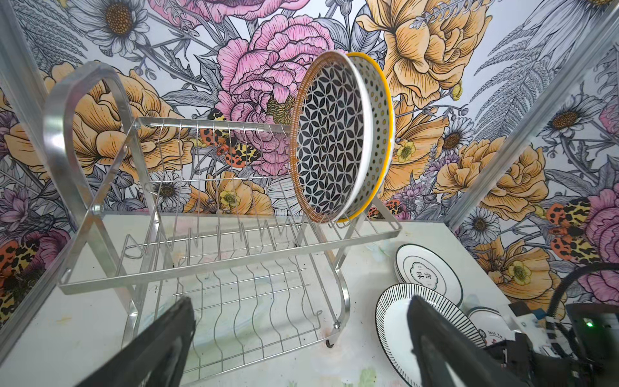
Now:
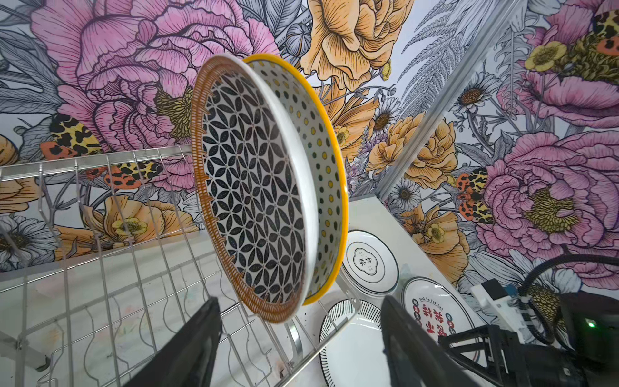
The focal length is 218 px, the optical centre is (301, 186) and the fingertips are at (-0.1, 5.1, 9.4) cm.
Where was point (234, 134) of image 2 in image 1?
[321, 112]
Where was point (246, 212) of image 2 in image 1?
[321, 168]
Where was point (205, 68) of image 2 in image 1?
[312, 66]
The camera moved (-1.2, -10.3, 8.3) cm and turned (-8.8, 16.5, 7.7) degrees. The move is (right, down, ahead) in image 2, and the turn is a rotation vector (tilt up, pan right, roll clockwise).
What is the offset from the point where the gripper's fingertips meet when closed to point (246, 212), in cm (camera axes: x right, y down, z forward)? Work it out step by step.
In image 1: (321, 168)
Lens distortion: small
Without the rotation = (321, 168) rotated by (8.8, -16.5, -7.7) degrees = (252, 135)
Shift in y = 135 − 212 = -77 px
Pixels from centre = 135 − 186 = -51 px
Depth = (focal length × move down − pixels from centre × move ahead) / shift = (218 × (-10.3) − (-51) × 8.3) / (-77) = (-2245.4 − (-423.3)) / (-77) = -1822.1 / (-77) = 23.7 cm
Right of the camera ≈ -6.0 cm
Down from the camera ≈ 2.6 cm
Offset = (right, down, depth) − fingertips = (-6.0, 2.6, 23.7) − (-0.1, 5.1, 9.4) = (-5.9, -2.5, 14.3) cm
Between the fingers? no
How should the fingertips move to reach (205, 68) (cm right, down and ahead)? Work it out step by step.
In image 1: (312, 66)
Lens distortion: small, but non-square pixels can throw off triangulation
Depth ≈ 17.3 cm
Right of the camera ≈ -7.7 cm
Down from the camera ≈ -8.8 cm
Offset = (right, down, depth) − fingertips = (-7.7, -8.8, 17.3) − (-0.1, 5.1, 9.4) = (-7.6, -13.9, 7.9) cm
Between the fingers? no
